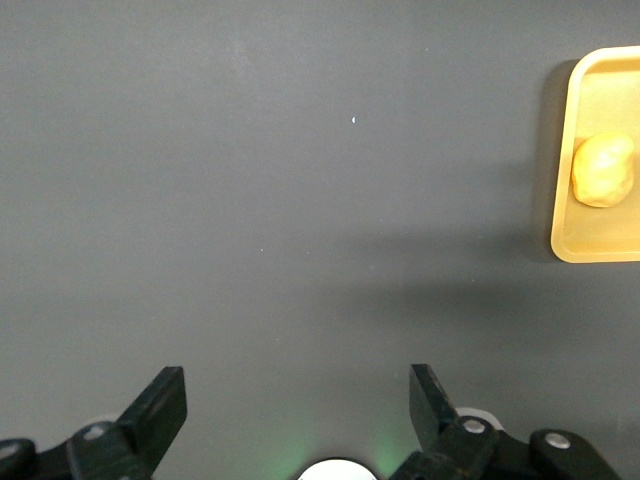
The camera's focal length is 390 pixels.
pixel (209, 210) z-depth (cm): 55
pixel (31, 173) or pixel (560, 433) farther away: pixel (31, 173)
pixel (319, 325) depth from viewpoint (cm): 59
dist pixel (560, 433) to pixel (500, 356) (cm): 55
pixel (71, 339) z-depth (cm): 62
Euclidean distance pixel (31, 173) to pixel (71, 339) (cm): 26
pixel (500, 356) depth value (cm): 60
